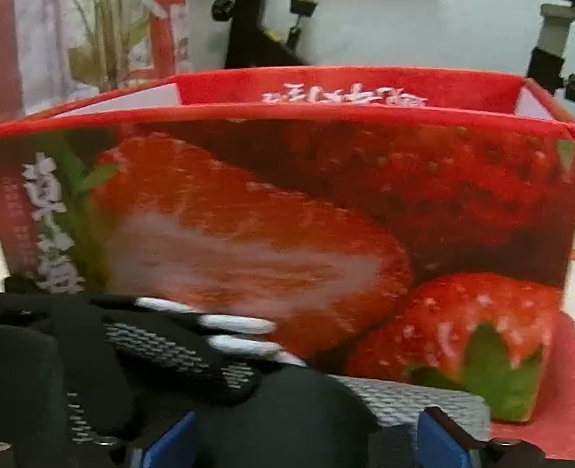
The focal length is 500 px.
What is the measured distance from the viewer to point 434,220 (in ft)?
0.55

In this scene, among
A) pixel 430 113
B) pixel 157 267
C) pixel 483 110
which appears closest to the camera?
pixel 430 113

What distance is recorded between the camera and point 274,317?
0.21 meters

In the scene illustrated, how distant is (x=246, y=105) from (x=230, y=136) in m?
0.01

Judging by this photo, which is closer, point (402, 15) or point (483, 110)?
point (483, 110)

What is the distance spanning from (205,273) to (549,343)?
5.67 inches

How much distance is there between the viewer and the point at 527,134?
0.472 feet

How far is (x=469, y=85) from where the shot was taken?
341 millimetres

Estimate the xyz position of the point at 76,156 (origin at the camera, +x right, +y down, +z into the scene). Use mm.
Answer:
(-97, -38, 217)

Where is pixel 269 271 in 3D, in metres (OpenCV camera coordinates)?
(-0.007, 0.015, 0.200)

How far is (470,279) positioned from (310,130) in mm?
77

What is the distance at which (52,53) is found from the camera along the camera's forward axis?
2.004 ft

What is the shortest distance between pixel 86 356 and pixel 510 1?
112.6 centimetres

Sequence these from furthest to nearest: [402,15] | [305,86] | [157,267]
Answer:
[402,15] → [305,86] → [157,267]

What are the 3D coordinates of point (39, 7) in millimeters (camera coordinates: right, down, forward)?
(-335, -315, 571)

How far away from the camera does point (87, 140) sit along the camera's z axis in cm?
21.1

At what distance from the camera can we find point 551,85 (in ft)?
2.49

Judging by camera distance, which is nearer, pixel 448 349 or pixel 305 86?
pixel 448 349

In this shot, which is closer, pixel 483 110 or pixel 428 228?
pixel 428 228

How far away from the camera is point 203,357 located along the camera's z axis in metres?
0.17

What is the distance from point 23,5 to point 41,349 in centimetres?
56.0

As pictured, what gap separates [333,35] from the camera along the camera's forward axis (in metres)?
1.15

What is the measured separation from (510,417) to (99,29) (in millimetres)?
736
